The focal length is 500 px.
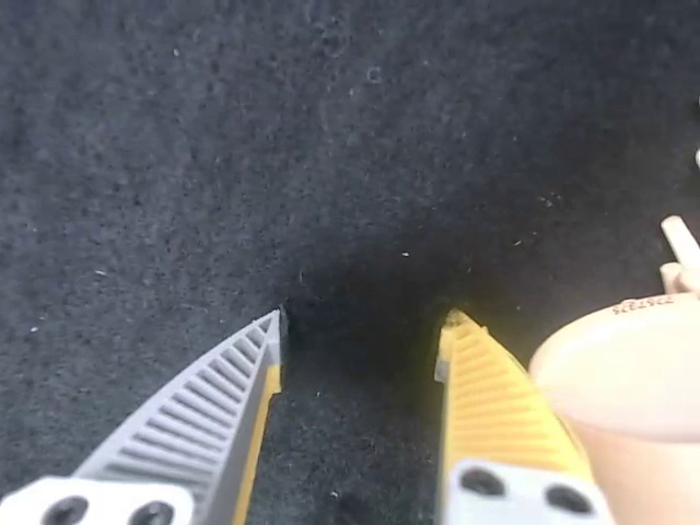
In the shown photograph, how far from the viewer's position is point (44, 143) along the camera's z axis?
0.112m

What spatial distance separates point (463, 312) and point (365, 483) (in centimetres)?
6.0

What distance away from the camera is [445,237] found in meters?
0.122

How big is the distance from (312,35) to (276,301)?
63 mm

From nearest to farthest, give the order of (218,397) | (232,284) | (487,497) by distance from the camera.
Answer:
(487,497) → (218,397) → (232,284)

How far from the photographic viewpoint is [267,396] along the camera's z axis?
0.358 feet

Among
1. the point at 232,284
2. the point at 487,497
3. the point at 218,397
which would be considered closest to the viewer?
the point at 487,497

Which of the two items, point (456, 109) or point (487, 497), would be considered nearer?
point (487, 497)

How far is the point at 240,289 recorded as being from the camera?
4.90 inches

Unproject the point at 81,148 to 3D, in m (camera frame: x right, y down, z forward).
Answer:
(-0.057, -0.024, 0.112)

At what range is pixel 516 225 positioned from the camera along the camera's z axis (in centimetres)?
12.1

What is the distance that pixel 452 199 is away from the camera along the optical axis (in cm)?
11.9

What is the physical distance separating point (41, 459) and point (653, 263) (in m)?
0.173

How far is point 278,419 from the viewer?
0.138 m

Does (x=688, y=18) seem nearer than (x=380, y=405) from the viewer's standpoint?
Yes

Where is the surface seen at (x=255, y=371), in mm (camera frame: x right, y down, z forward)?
(-17, 24, 103)

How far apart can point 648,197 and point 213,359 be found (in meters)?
0.108

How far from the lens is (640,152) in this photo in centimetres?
11.6

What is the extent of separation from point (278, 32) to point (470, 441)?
0.289 feet

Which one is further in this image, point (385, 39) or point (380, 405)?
point (380, 405)

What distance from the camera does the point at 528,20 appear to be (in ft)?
0.346

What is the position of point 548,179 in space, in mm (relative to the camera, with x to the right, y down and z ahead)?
(50, -18, 118)

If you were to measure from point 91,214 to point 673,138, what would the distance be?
0.448 ft
